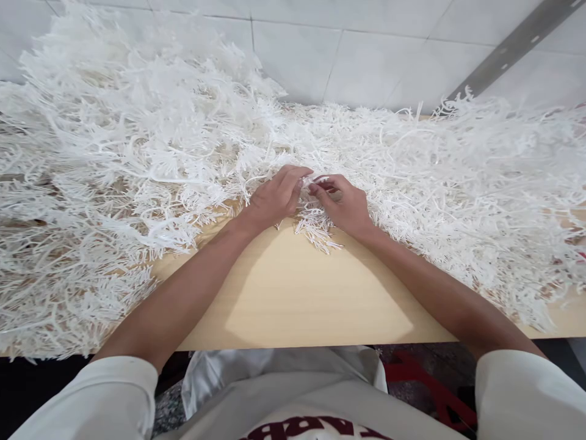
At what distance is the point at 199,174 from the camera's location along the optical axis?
252 mm

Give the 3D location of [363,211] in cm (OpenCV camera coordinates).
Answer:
(9.9, -1.6, 27.4)

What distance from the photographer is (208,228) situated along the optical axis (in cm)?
32.0

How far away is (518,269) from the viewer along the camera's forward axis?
332 millimetres

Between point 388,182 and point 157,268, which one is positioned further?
point 388,182

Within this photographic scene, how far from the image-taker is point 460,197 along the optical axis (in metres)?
0.35

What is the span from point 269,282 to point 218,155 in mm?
269

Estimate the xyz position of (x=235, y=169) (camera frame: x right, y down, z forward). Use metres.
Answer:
(-0.083, -0.095, 0.278)

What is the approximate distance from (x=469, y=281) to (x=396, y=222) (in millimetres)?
173

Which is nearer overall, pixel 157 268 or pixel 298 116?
pixel 157 268

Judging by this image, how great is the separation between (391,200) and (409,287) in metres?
0.18

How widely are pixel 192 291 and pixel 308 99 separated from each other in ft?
1.79

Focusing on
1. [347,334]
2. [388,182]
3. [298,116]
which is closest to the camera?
[347,334]

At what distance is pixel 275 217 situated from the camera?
277 mm

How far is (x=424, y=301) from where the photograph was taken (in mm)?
276

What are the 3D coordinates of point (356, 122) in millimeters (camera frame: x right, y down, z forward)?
(137, -277, 419)

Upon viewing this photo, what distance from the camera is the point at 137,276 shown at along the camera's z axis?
28.1 centimetres

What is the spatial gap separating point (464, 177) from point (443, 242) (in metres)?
0.14

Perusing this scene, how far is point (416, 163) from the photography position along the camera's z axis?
32.4cm

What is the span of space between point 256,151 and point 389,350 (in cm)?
132.8

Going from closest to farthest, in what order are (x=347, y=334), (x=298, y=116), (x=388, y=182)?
(x=347, y=334)
(x=388, y=182)
(x=298, y=116)

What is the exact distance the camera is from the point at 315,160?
12.77 inches
